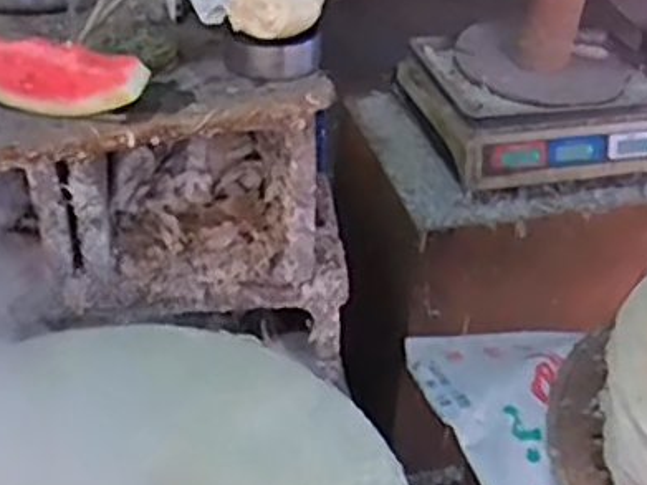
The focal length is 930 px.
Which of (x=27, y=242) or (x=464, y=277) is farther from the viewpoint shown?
(x=464, y=277)

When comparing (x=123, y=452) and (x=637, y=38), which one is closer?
(x=123, y=452)

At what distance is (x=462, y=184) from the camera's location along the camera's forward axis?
120.0 centimetres

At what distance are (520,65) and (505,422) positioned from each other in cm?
60.4

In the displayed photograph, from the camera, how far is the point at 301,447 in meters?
0.60

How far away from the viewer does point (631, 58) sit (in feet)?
4.27

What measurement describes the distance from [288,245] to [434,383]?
19.1cm

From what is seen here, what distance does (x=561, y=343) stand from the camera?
3.009 feet

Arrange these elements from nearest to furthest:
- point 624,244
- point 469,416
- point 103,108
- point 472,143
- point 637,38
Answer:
point 103,108 → point 469,416 → point 472,143 → point 624,244 → point 637,38

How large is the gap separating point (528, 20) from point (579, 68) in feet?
0.34

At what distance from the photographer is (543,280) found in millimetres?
1283

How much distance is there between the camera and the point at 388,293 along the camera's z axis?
1.27 meters

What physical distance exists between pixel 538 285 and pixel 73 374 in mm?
812

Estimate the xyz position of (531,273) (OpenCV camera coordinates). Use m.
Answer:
(0.287, 0.043, 1.271)

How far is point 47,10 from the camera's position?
2.532ft

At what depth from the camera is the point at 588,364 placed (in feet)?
2.88

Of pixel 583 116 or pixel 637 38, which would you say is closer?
pixel 583 116

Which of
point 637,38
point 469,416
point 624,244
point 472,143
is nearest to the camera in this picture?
point 469,416

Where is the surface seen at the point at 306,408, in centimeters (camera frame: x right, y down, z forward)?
(-1.1, 11.0, 62.4)

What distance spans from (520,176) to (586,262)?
0.611ft

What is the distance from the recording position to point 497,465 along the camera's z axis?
765 mm

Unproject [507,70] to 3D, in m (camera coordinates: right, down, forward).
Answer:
(0.249, -0.233, 1.247)

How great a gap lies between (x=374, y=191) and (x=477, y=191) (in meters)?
0.14
